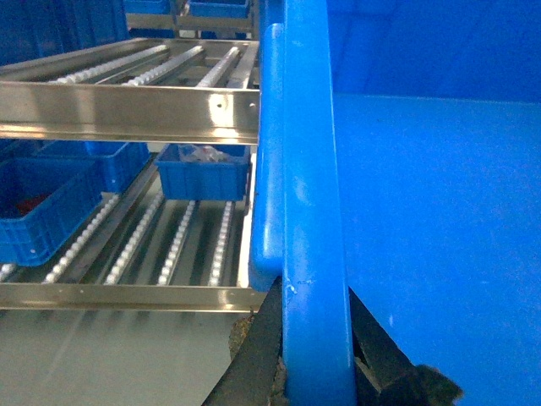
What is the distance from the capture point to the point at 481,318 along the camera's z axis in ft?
0.77

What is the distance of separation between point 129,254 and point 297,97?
1145 millimetres

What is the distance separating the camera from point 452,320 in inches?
9.05

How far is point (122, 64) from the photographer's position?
98.9 cm

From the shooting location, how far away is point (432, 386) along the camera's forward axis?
0.07 meters

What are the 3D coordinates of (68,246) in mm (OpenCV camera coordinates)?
(-724, 129, 1172)

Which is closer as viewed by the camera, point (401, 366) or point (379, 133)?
point (401, 366)

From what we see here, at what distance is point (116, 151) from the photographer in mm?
1425

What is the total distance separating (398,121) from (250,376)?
0.923 feet

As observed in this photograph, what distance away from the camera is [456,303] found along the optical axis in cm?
23.7

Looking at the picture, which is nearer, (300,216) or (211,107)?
(300,216)

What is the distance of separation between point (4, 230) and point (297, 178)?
3.838ft

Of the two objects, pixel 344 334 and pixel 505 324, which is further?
pixel 505 324

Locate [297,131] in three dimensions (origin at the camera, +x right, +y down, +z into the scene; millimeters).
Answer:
(6, -22, 97)

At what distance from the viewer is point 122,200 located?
4.644ft

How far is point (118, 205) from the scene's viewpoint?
1.39 metres

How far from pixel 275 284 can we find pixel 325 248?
0.01 metres

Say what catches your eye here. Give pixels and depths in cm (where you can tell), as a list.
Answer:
- small blue box (204, 171)
- larger blue crate (43, 207): 102.3 cm
